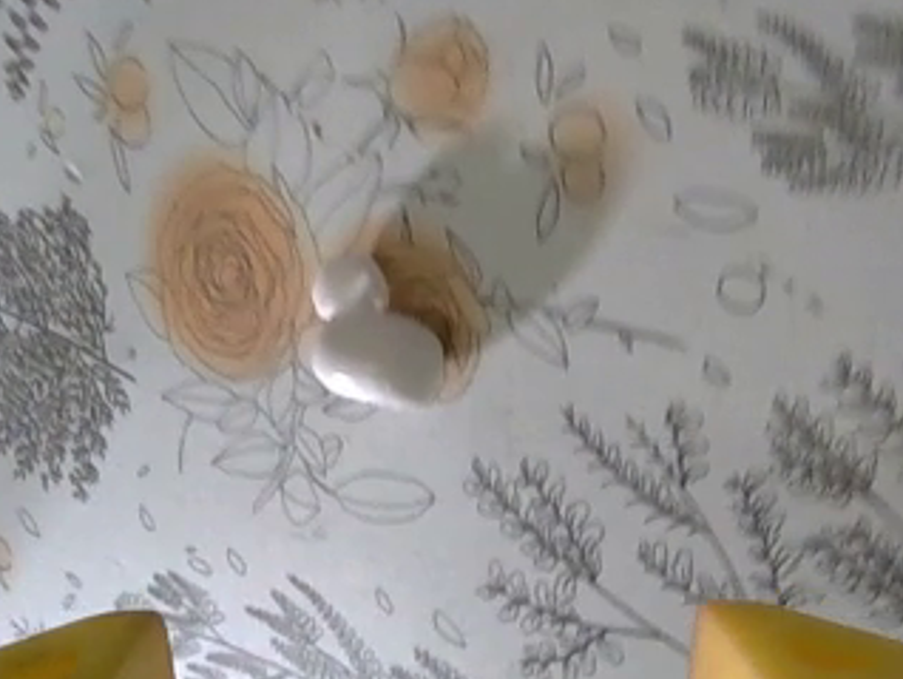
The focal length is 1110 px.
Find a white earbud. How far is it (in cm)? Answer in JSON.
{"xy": [376, 356], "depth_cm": 17.6}
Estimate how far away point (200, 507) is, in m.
0.21
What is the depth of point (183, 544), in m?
0.21
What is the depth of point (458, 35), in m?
0.17
